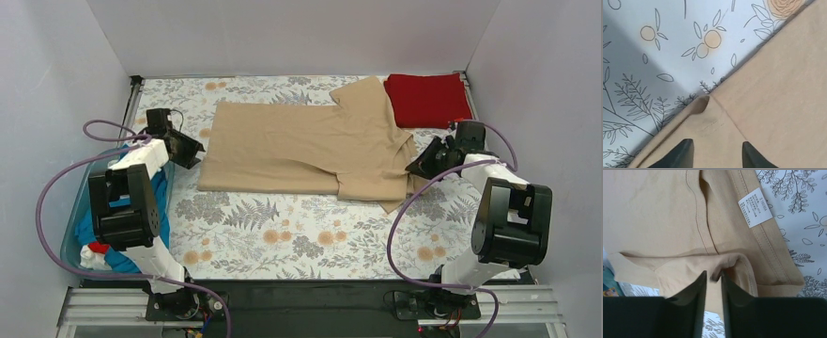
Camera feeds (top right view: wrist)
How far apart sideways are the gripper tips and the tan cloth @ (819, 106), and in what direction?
It comes to 10.8 centimetres to the right.
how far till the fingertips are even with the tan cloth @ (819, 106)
Around 9.5 centimetres forward.
